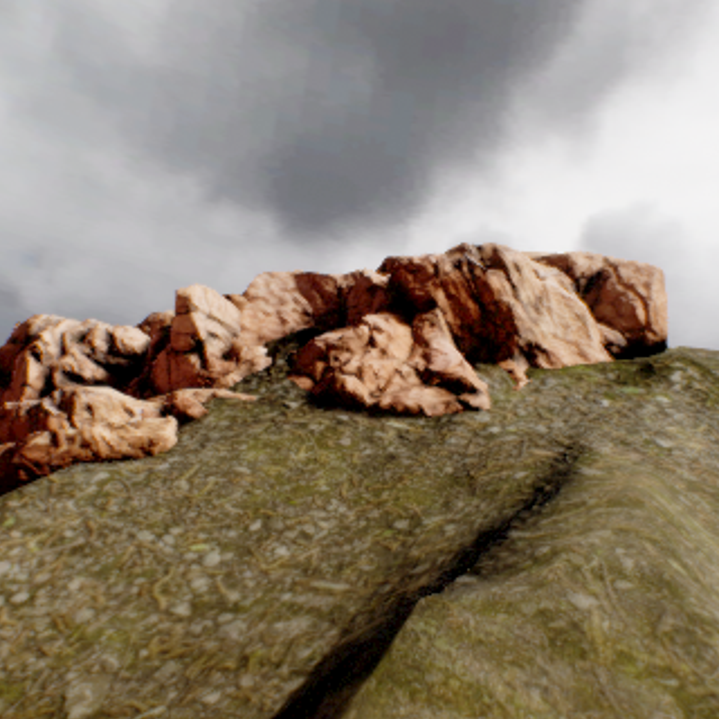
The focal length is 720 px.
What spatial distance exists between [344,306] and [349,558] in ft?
116

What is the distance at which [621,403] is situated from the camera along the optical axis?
49.2 m

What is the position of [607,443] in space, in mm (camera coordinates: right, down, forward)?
(14449, 4995, 40589)

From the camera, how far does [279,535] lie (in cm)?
3382

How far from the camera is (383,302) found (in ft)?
193

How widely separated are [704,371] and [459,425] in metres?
21.4

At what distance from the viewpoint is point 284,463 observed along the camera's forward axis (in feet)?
136

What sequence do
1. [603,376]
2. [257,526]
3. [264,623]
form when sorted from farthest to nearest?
[603,376] → [257,526] → [264,623]

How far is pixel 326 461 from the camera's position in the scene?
41707 millimetres

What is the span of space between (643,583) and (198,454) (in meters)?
28.5

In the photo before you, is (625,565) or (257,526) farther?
(257,526)

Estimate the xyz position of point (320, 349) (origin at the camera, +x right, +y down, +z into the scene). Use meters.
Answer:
(-2.80, -0.58, 54.57)

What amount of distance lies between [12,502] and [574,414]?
3290 cm

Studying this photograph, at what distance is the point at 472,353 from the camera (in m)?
56.8

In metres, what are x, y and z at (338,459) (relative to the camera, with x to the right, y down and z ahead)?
(-1.13, 5.98, 41.98)

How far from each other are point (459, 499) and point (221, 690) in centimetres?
1591

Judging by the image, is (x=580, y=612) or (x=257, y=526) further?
(x=257, y=526)

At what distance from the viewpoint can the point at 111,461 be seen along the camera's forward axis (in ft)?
137

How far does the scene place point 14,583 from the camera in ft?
99.3

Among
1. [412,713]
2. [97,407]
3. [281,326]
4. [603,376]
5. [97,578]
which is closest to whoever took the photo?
[412,713]

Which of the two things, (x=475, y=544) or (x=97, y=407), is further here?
(x=97, y=407)

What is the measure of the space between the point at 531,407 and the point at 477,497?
50.7 ft

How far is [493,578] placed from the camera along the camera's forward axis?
2050cm
